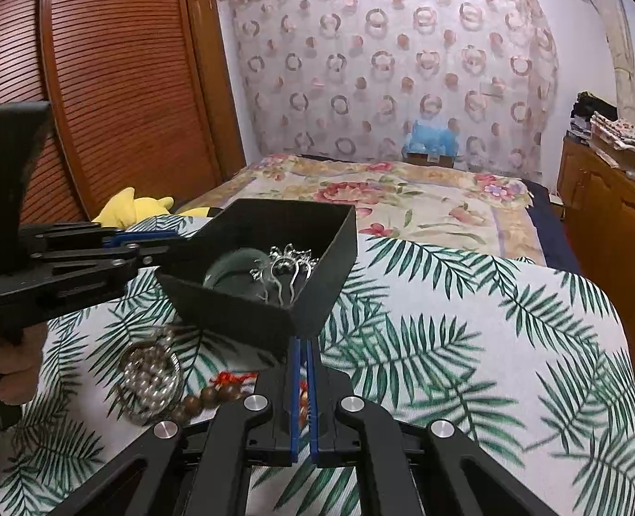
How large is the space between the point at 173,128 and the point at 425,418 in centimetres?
130.7

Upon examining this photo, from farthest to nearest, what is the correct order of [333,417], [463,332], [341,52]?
[341,52], [463,332], [333,417]

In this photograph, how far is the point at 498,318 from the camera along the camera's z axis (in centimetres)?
19.5

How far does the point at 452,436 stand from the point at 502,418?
0.394ft

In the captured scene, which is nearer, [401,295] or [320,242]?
[401,295]

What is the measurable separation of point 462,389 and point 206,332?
0.658 feet

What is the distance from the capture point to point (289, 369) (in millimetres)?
95

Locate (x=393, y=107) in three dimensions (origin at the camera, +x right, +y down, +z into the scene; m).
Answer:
(0.523, -1.028, 1.722)

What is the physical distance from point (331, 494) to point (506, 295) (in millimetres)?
208

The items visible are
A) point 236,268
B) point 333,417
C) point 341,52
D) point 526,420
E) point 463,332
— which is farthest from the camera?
point 341,52

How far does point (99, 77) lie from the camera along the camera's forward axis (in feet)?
2.096

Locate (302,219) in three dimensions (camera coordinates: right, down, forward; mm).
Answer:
(-14, -36, 269)

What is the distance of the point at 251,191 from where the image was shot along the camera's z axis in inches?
45.55

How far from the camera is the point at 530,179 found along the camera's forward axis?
1519 mm

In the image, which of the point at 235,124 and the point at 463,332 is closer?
the point at 463,332

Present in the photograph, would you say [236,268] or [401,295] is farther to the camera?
[236,268]

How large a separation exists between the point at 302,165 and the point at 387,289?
125.0 centimetres

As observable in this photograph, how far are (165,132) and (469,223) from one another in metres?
1.214

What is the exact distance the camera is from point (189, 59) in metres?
0.995

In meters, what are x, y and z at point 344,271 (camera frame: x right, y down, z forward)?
(0.022, 0.011, 0.241)

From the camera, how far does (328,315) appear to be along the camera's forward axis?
0.727 feet

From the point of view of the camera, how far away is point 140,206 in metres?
0.664

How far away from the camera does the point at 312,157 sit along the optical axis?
4.737 ft
